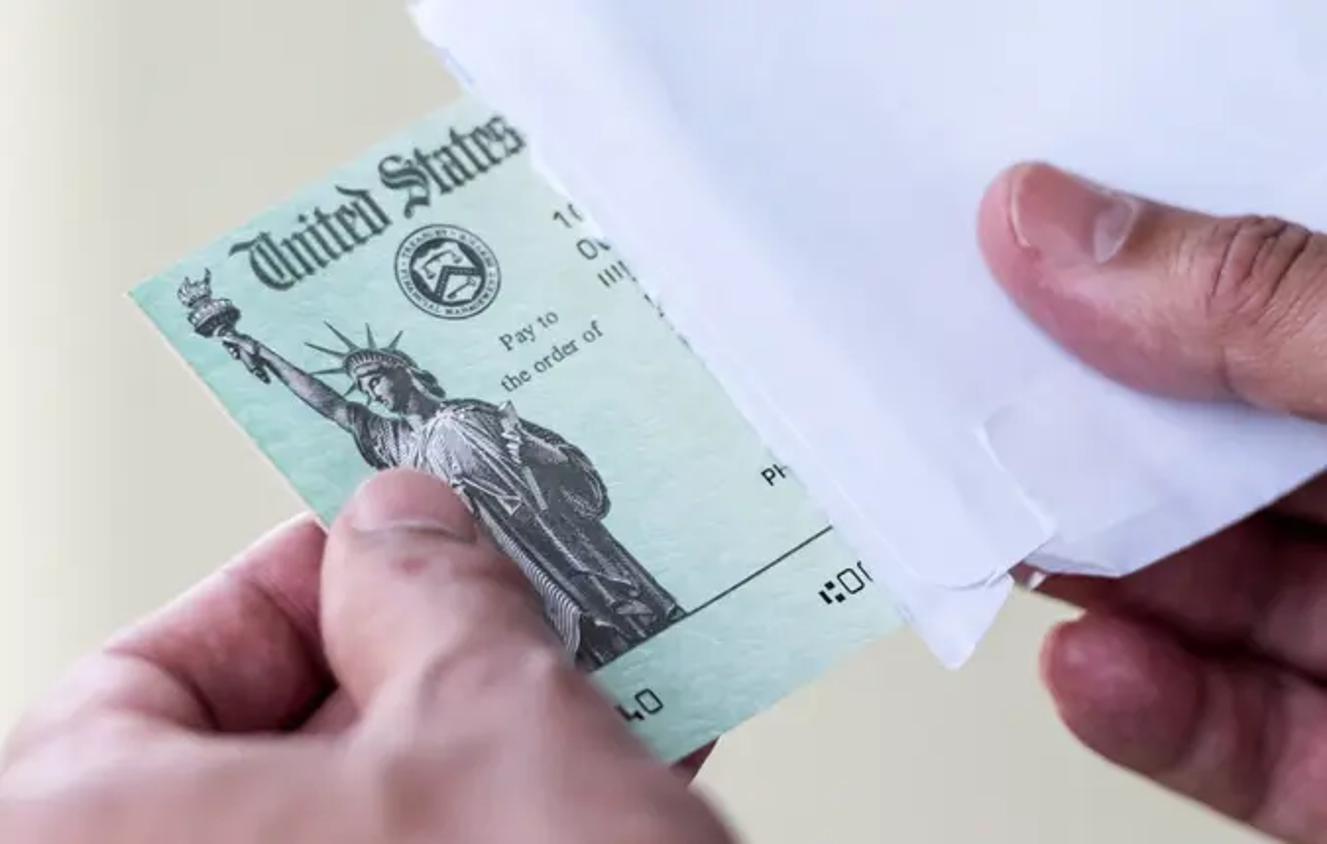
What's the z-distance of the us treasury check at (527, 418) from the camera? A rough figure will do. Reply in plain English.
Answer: Looks like 0.24 m.
